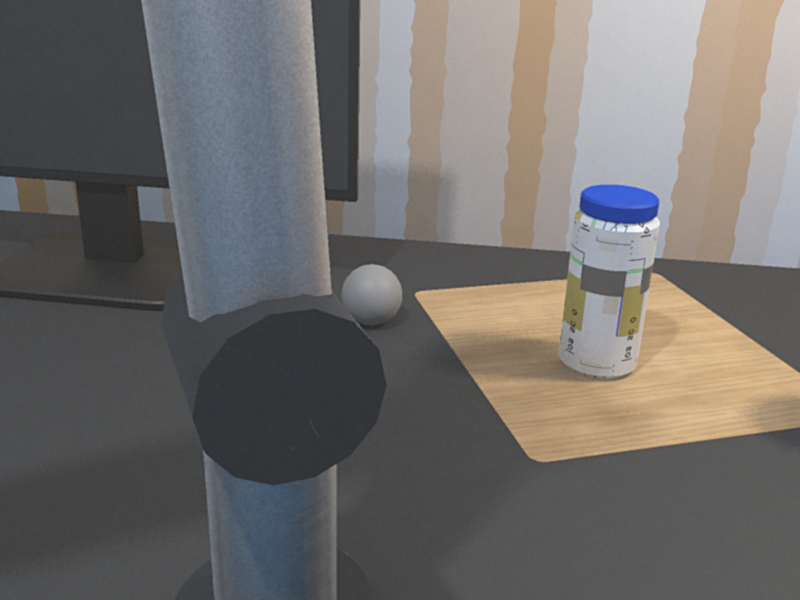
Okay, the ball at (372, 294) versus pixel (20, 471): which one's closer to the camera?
Between the ball at (372, 294) and pixel (20, 471), the one that comes first in depth is pixel (20, 471).
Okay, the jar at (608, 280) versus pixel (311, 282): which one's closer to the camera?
Between the jar at (608, 280) and pixel (311, 282), the one that comes first in depth is pixel (311, 282).
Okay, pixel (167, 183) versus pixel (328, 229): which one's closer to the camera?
Between pixel (167, 183) and pixel (328, 229), the one that comes first in depth is pixel (167, 183).
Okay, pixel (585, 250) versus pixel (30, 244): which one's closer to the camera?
Between pixel (585, 250) and pixel (30, 244), the one that comes first in depth is pixel (585, 250).
